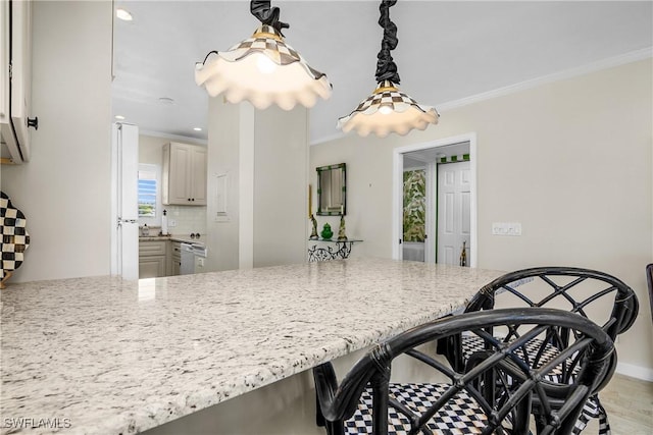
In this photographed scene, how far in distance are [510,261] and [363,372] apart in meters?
3.12

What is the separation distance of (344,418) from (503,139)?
3319 millimetres

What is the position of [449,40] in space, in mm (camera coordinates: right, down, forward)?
(871, -1257, 2379)

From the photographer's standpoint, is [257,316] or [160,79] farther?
[160,79]

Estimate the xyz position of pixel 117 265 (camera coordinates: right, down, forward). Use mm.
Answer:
(-1615, 371, 2600)

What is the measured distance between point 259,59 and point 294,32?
121 cm

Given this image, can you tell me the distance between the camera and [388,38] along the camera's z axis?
1.60 m

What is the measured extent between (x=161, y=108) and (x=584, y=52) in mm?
4175

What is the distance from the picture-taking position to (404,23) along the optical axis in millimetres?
2188

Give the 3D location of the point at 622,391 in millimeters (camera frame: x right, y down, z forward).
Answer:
(2058, 1211, 2332)

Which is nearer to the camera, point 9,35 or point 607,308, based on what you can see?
point 9,35

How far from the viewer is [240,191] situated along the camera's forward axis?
2.63 meters

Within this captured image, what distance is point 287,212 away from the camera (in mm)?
2846

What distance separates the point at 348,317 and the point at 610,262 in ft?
9.15

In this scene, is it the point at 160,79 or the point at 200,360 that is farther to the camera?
the point at 160,79

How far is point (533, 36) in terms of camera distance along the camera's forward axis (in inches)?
91.6

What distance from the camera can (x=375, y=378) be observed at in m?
0.53

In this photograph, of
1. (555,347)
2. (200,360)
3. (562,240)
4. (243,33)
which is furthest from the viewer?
(562,240)

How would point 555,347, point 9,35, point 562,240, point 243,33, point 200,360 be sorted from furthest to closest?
point 562,240 > point 243,33 > point 555,347 > point 9,35 > point 200,360

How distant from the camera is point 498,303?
3340mm

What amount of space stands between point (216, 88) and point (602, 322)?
323 cm

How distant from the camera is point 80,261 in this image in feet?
4.64

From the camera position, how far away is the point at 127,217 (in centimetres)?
272
